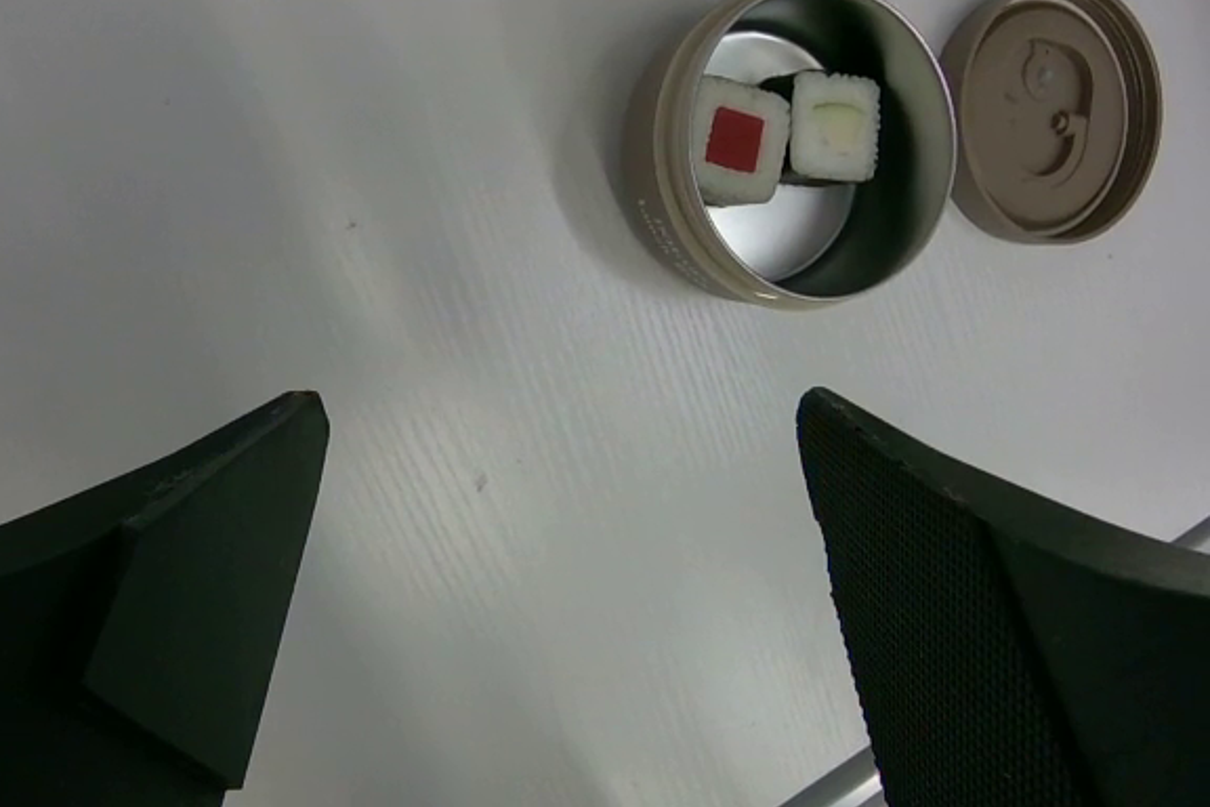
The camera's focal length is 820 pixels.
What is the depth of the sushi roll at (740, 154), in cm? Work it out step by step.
Physical size ≈ 4.2 cm
Endpoints: (740, 83), (740, 202)
Size in the image = 202 - 83 = 119 px
Distance from the camera = focal length × physical size / size in the image = 820 × 4.2 / 119 = 28.9 cm
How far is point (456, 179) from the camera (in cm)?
29.3
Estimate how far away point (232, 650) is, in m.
0.109
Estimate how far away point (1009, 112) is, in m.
0.360
